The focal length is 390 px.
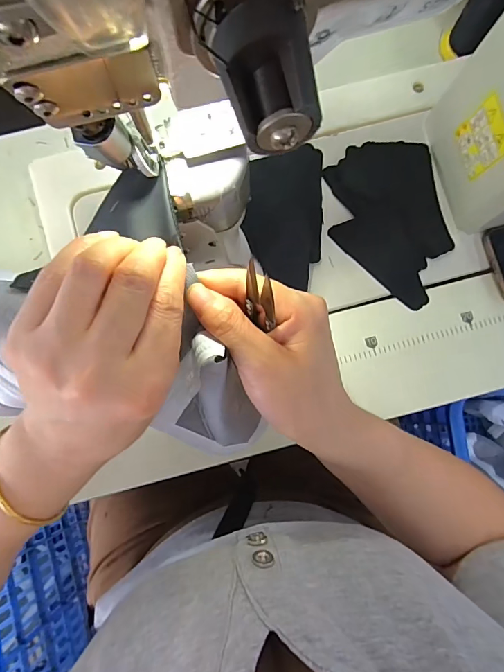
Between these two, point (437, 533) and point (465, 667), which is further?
point (437, 533)

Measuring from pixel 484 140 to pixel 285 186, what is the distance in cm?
17.2

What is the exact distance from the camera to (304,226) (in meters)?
0.387

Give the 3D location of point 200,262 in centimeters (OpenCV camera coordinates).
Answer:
(-4.4, -6.2, 33.4)

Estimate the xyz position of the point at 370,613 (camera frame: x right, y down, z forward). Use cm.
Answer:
(6.0, 14.2, 20.1)

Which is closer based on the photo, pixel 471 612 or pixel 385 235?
pixel 471 612

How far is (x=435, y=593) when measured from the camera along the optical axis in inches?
8.53

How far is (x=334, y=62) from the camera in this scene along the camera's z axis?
47.0 cm

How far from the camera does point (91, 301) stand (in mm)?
167

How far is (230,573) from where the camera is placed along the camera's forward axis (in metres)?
0.215

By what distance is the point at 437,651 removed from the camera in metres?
0.182

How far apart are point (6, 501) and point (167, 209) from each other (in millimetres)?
176

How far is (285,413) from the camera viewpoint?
0.708 feet

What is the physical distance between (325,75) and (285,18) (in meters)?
0.477

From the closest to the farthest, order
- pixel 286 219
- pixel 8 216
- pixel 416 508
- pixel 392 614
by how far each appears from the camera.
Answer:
pixel 392 614, pixel 416 508, pixel 286 219, pixel 8 216

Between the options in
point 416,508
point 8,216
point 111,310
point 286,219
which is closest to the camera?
point 111,310

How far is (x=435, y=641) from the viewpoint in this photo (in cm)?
18.6

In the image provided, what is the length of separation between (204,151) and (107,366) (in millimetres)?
128

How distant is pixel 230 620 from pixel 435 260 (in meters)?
0.356

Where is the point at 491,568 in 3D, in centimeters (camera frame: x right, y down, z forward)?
(16.2, 15.7, 26.6)

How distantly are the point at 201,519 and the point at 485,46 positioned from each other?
50.6 cm

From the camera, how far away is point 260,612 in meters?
0.187

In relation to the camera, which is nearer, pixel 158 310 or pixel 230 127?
pixel 158 310
